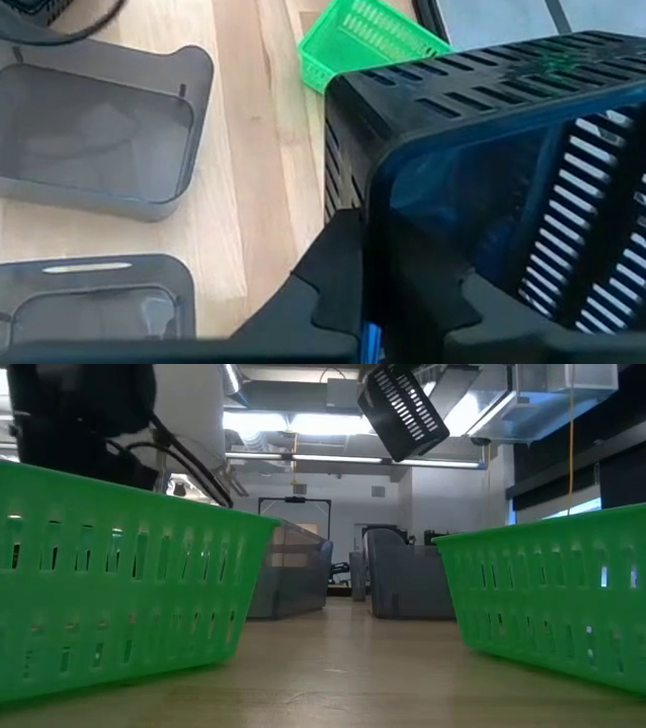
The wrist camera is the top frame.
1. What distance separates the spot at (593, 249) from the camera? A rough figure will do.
18 cm
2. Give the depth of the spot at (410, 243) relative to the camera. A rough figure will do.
9 cm
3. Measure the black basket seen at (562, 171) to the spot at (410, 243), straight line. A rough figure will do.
12 cm
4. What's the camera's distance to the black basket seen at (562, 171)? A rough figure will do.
18 cm
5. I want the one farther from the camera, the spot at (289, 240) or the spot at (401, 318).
The spot at (289, 240)
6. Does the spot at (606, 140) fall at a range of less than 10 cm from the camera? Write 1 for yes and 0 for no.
0
